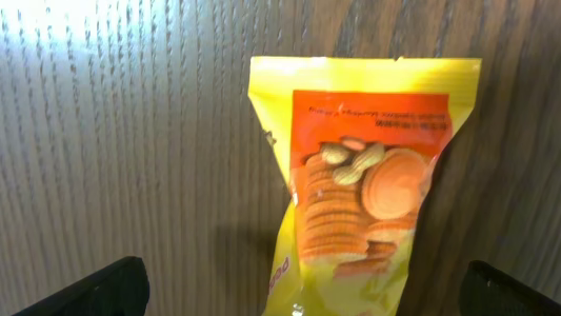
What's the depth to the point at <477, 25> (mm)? 105 mm
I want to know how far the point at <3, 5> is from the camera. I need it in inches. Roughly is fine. 4 in
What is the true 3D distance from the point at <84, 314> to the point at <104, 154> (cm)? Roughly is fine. 6 cm
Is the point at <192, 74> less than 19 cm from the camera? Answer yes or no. yes
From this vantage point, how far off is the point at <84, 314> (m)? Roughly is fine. 0.07 m
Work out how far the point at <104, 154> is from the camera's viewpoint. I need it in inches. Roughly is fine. 5 in
